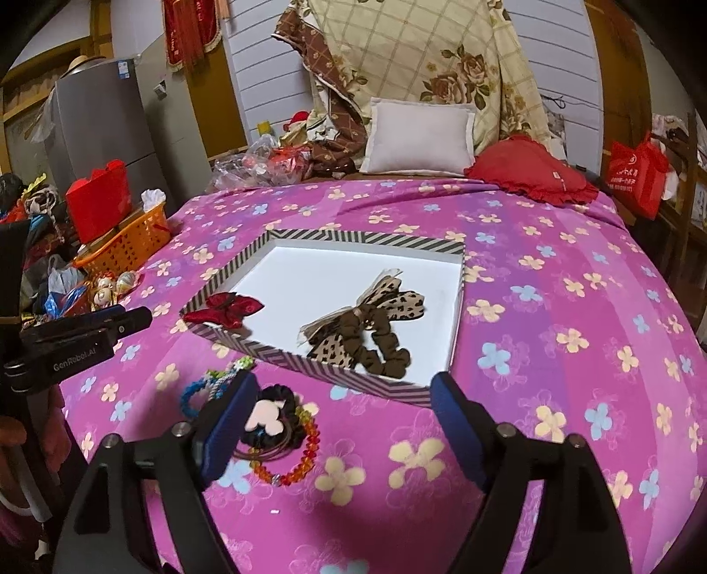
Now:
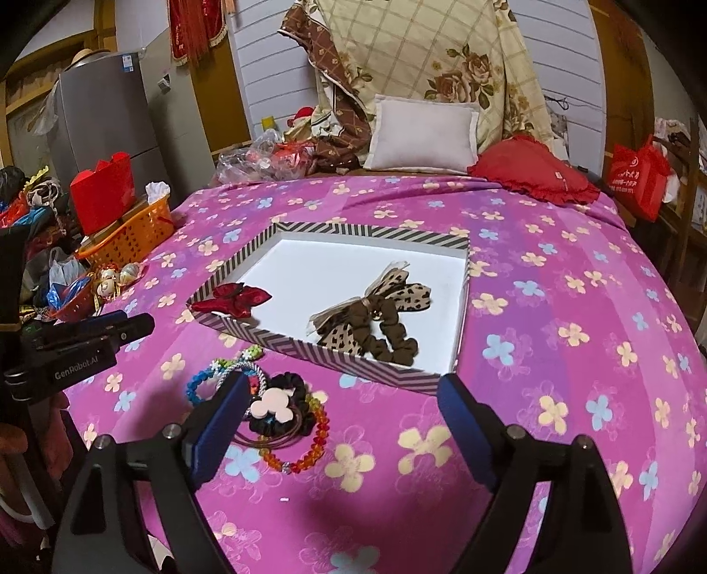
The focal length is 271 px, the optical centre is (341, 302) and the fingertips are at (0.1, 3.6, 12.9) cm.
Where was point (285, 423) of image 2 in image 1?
[275, 436]
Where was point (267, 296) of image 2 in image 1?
[259, 305]
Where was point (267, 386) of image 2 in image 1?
[258, 397]
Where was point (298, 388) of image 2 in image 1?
[288, 400]
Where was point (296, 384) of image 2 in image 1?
[286, 396]
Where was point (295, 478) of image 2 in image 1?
[286, 491]
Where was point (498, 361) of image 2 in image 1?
[494, 371]
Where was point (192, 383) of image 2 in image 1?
[185, 394]
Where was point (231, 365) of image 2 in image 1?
[223, 376]
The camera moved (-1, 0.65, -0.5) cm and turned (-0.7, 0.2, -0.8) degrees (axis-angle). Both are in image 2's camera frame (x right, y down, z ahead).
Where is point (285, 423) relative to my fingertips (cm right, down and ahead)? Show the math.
Same point in image 1: (275, 436)
Lens distortion: too large to triangulate
Depth by eye ≈ 20.2 cm
Right of the camera ≈ -4.5 cm
Down from the camera ≈ 9.9 cm
Offset = (right, down, depth) − fingertips = (-4.5, 9.9, 20.2) − (0.1, 3.6, 12.9) = (-4.6, 6.3, 7.3) cm
Would the fingertips close on that exact spot? no
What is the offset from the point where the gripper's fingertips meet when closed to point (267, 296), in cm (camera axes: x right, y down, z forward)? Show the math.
Same point in image 1: (259, 305)
Lens distortion: small
With the camera's turn undone = (259, 305) rotated by (0.7, -0.2, 0.8) degrees = (258, 301)
Disparity in x = 258 − 267 = -9 px, too small to triangulate
Depth by eye ≈ 34.7 cm
Right of the camera ≈ -9.7 cm
Down from the camera ≈ -0.8 cm
Offset = (right, down, depth) − fingertips = (-9.7, -0.8, 34.7) − (0.1, 3.6, 12.9) = (-9.8, -4.4, 21.8) cm
Would the fingertips close on that exact spot? no
